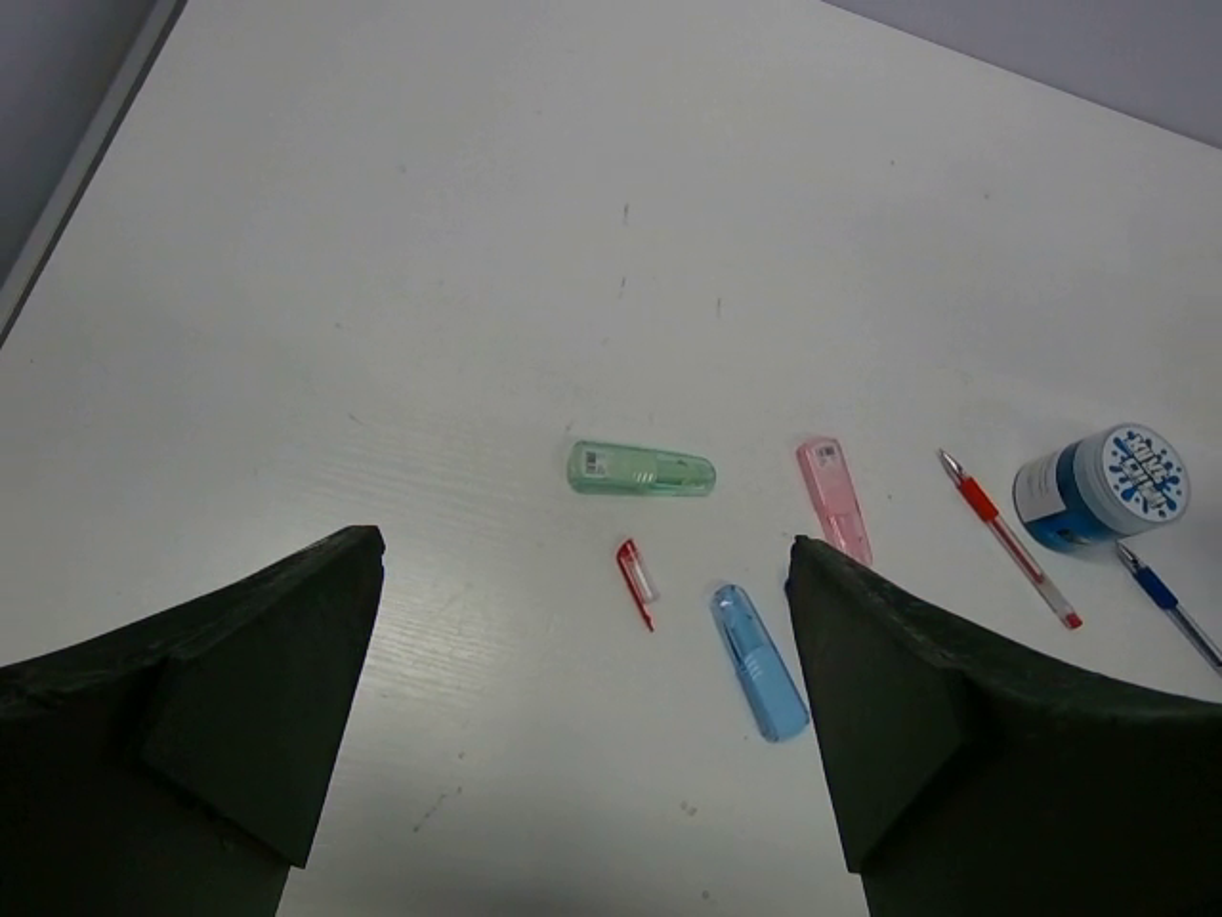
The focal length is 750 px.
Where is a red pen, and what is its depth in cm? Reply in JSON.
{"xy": [965, 482], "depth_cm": 47.6}
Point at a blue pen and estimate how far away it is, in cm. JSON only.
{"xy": [1142, 574], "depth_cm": 48.6}
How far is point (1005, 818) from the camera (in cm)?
6.8
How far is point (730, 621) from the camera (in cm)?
40.6
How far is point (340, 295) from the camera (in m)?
0.42
